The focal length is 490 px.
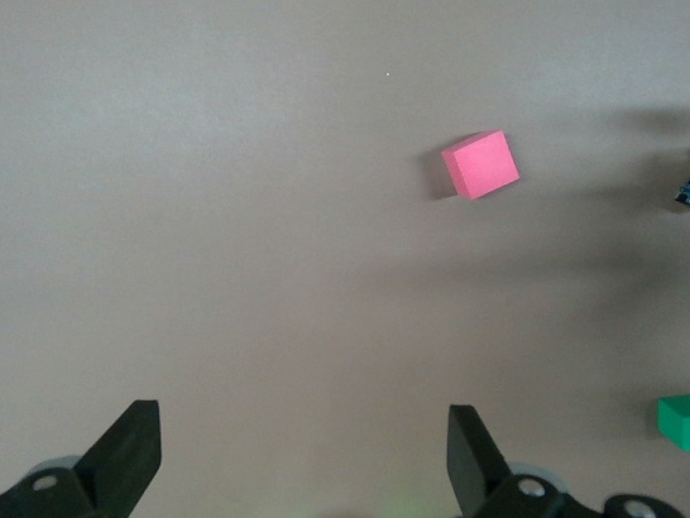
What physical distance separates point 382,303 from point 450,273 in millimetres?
97

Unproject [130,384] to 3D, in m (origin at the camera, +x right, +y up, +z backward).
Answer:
(-0.294, -0.172, -0.667)

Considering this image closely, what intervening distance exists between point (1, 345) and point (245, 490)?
392 millimetres

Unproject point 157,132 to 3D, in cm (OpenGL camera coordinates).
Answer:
(-23.0, 15.6, -59.0)

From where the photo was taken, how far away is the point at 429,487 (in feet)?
2.334

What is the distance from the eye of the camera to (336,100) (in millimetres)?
587

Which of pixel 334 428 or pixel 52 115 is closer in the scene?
pixel 52 115

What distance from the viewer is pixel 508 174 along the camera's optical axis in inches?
21.80

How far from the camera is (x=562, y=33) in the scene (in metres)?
0.576

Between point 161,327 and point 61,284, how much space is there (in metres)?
0.141

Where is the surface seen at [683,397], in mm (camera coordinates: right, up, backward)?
(466, -191, -684)

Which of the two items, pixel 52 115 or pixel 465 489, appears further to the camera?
pixel 52 115

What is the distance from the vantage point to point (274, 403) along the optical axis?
67.8 centimetres

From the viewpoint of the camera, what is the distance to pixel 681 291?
2.142 feet

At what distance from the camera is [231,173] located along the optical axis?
1.982 ft

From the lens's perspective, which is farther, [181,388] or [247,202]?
[181,388]

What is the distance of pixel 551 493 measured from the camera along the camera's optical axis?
105 millimetres

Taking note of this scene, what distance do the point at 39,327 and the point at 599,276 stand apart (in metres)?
0.745

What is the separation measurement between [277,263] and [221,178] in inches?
5.02

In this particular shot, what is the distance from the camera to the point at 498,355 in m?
0.668

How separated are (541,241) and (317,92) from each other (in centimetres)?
34.0
